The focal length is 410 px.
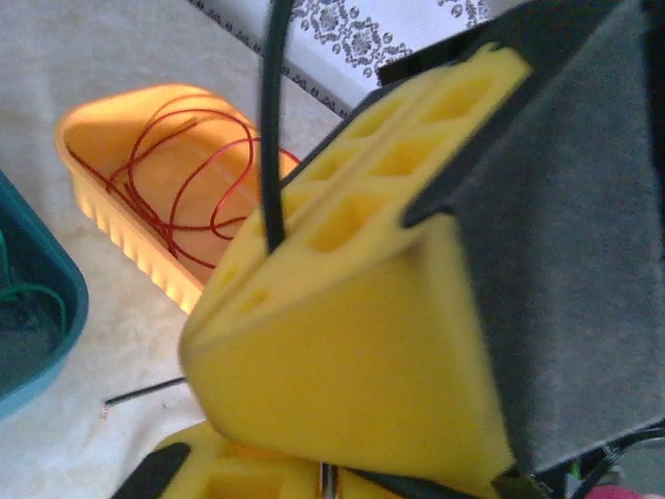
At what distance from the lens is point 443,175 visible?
42 millimetres

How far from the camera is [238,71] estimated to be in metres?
0.540

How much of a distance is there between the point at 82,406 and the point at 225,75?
42.2cm

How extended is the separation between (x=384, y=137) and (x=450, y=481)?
1.89 inches

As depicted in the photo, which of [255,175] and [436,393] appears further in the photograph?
[255,175]

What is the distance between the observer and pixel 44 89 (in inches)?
15.03

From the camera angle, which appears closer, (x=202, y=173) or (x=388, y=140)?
(x=388, y=140)

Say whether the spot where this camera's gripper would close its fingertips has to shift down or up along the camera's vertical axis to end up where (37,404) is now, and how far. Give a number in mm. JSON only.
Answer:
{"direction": "down", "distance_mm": 57}

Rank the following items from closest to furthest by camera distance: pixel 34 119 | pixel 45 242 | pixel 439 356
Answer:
1. pixel 439 356
2. pixel 45 242
3. pixel 34 119

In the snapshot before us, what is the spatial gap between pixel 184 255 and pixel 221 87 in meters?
0.268

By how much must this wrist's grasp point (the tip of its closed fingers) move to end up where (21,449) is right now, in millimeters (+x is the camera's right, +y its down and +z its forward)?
(-173, 77, 135)

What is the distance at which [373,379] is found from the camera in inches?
1.74

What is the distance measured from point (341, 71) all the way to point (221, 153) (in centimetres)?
30.6

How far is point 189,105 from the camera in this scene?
0.383 m

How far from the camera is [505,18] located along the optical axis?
0.216 feet

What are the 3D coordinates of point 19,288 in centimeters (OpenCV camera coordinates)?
(-19.2, 2.2, 25.4)

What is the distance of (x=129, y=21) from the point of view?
50.0cm

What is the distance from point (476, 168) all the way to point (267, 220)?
3.3 cm

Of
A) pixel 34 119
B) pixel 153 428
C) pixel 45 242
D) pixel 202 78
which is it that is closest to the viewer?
pixel 45 242

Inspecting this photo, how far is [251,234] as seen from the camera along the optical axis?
71mm

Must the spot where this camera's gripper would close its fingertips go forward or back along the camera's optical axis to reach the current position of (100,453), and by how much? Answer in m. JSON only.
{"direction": "forward", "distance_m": 0.149}

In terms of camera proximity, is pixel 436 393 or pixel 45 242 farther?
pixel 45 242

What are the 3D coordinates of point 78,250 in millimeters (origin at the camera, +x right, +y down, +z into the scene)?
(-188, -2, 309)

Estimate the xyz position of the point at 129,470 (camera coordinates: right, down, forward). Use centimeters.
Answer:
(-11.9, 13.1, 24.4)

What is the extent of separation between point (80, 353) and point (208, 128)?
236 millimetres

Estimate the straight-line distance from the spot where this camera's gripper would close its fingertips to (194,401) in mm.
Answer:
221

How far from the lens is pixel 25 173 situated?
1.066 ft
